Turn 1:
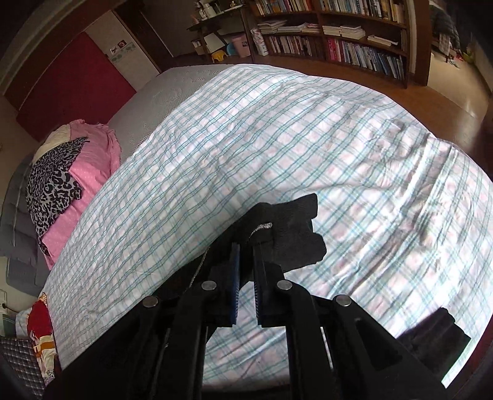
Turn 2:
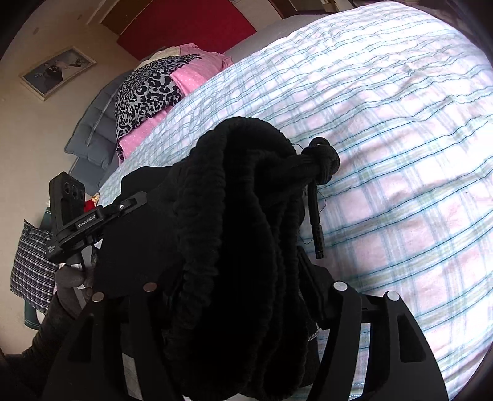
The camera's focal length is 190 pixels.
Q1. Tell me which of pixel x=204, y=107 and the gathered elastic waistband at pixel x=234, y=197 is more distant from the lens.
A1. pixel x=204, y=107

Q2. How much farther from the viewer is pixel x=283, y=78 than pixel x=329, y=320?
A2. 18.2 centimetres

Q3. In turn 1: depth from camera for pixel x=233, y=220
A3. 28.3 centimetres

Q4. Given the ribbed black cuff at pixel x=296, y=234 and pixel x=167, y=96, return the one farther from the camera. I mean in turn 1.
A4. pixel x=167, y=96

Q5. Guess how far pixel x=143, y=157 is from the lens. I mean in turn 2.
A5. 47.3 centimetres

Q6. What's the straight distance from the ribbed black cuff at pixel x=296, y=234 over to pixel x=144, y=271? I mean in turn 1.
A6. 30.4 centimetres

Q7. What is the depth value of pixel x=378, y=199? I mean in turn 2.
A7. 10.3 centimetres

